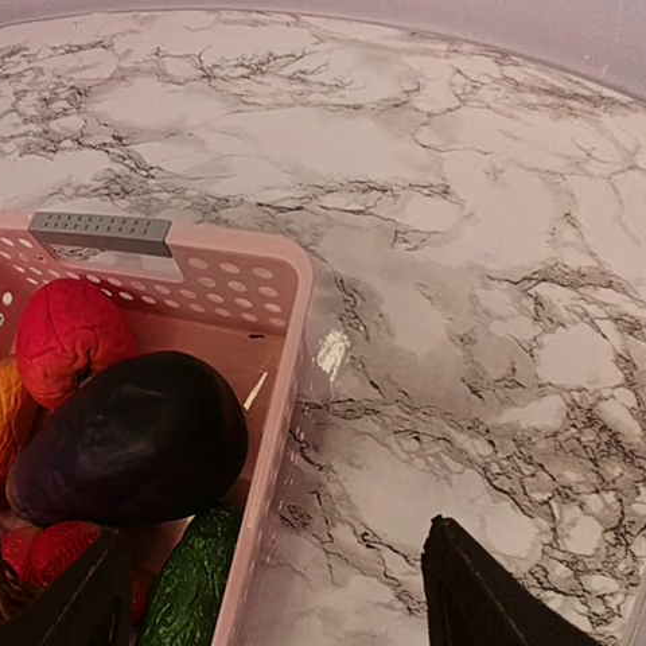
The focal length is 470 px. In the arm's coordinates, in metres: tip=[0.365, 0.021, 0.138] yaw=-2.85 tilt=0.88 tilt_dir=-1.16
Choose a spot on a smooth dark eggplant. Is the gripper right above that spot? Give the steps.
Smooth dark eggplant: at (147, 447)
Spot straight below the gripper: (309, 530)
Error right in the image ≈ -0.056 m
Error up in the image ≈ 0.033 m
Image right, in the arm's axes = (cos(yaw), sin(yaw)) = (cos(-2.85), sin(-2.85)) = (-0.958, -0.287)
Image up, in the arm's axes = (-sin(yaw), cos(yaw)) = (0.287, -0.958)
Move = error right * image right + error up * image up = -0.056 * (-0.958, -0.287) + 0.033 * (0.287, -0.958) = (0.063, -0.016) m
Goal = tip + move = (0.365, 0.021) + (0.063, -0.016) = (0.428, 0.005) m
Distance to move = sqrt(0.063^2 + (-0.016)^2) = 0.065 m
Lined up (within 0.02 m)? 0.065 >= 0.02, so no
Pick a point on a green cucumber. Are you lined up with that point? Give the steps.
Green cucumber: at (186, 599)
Spot straight below the gripper: (309, 530)
Error right in the image ≈ -0.051 m
Error up in the image ≈ -0.030 m
Image right, in the arm's axes = (cos(yaw), sin(yaw)) = (cos(-2.85), sin(-2.85)) = (-0.958, -0.287)
Image up, in the arm's axes = (-sin(yaw), cos(yaw)) = (0.287, -0.958)
Move = error right * image right + error up * image up = -0.051 * (-0.958, -0.287) + (-0.030) * (0.287, -0.958) = (0.040, 0.043) m
Goal = tip + move = (0.365, 0.021) + (0.040, 0.043) = (0.405, 0.064) m
Distance to move = sqrt(0.040^2 + 0.043^2) = 0.059 m
Lined up (within 0.02 m)? 0.059 >= 0.02, so no
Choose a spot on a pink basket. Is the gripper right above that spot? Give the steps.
Pink basket: at (209, 292)
Spot straight below the gripper: (309, 530)
Error right in the image ≈ -0.042 m
Error up in the image ≈ 0.112 m
Image right, in the arm's axes = (cos(yaw), sin(yaw)) = (cos(-2.85), sin(-2.85)) = (-0.958, -0.287)
Image up, in the arm's axes = (-sin(yaw), cos(yaw)) = (0.287, -0.958)
Move = error right * image right + error up * image up = -0.042 * (-0.958, -0.287) + 0.112 * (0.287, -0.958) = (0.072, -0.095) m
Goal = tip + move = (0.365, 0.021) + (0.072, -0.095) = (0.437, -0.074) m
Distance to move = sqrt(0.072^2 + (-0.095)^2) = 0.119 m
Lined up (within 0.02 m)? 0.119 >= 0.02, so no
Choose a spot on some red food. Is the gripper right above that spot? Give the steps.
Red food: at (72, 333)
Spot straight below the gripper: (309, 530)
Error right in the image ≈ -0.103 m
Error up in the image ≈ 0.087 m
Image right, in the arm's axes = (cos(yaw), sin(yaw)) = (cos(-2.85), sin(-2.85)) = (-0.958, -0.287)
Image up, in the arm's axes = (-sin(yaw), cos(yaw)) = (0.287, -0.958)
Move = error right * image right + error up * image up = -0.103 * (-0.958, -0.287) + 0.087 * (0.287, -0.958) = (0.124, -0.054) m
Goal = tip + move = (0.365, 0.021) + (0.124, -0.054) = (0.489, -0.033) m
Distance to move = sqrt(0.124^2 + (-0.054)^2) = 0.135 m
Lined up (within 0.02 m)? 0.135 >= 0.02, so no
